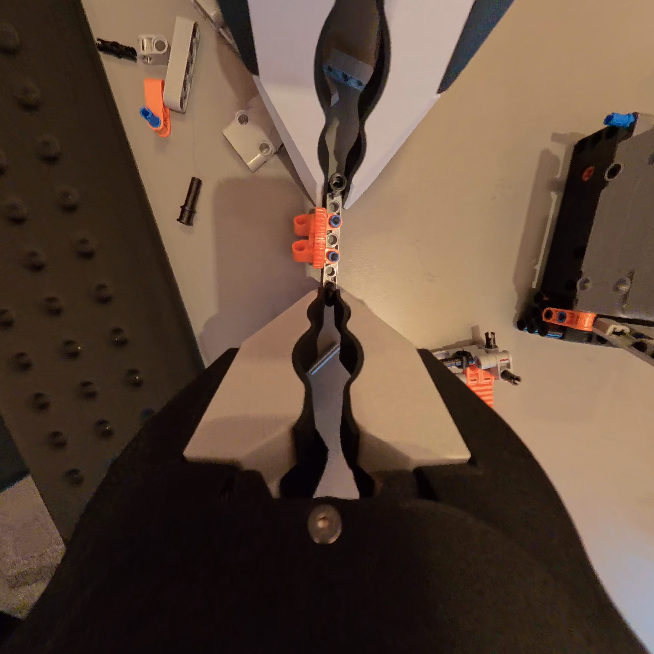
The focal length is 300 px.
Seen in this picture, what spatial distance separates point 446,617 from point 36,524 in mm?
1443

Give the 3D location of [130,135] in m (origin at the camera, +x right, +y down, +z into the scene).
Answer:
(-0.098, -0.097, 0.147)

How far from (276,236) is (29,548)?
57.20 inches

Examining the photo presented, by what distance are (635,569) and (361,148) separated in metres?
0.322

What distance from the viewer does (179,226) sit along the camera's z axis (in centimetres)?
15.5

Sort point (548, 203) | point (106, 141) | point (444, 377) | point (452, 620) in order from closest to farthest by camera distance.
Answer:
point (452, 620)
point (444, 377)
point (106, 141)
point (548, 203)

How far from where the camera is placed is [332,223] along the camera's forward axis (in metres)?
0.140

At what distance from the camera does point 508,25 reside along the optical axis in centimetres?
14.4

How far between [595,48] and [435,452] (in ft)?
0.725

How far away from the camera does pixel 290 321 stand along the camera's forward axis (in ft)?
0.352

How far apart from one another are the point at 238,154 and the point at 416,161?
0.092m

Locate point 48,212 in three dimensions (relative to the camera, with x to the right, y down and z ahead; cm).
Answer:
(-12.6, -5.2, 13.3)

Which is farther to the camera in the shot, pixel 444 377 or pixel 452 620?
pixel 444 377

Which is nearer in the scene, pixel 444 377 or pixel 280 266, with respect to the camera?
pixel 444 377

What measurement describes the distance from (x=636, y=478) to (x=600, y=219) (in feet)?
0.588

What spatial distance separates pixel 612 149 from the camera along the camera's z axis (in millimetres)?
134

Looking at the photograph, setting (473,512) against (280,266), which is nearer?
(473,512)

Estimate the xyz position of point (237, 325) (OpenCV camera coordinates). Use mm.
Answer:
(-50, -1, 166)

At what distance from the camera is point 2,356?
14.3cm

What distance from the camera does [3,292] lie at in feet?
0.454

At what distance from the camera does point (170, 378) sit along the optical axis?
15.3cm

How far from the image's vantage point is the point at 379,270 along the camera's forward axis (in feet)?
0.538

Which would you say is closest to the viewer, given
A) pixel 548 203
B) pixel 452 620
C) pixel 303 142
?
pixel 452 620
